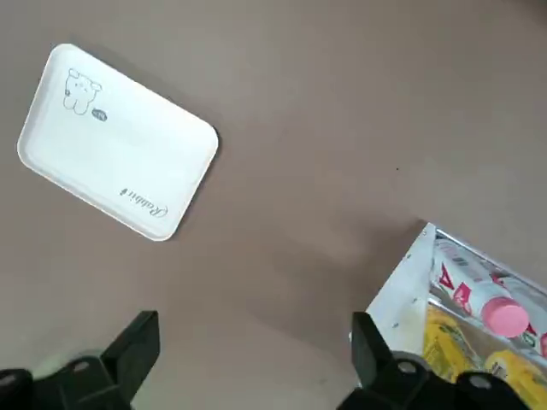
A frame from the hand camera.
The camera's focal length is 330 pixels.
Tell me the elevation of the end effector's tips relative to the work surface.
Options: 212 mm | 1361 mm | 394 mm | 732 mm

394 mm

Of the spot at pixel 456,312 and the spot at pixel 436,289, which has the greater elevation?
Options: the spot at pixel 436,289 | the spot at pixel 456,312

the spot at pixel 456,312

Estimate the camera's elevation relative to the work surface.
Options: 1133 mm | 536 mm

536 mm

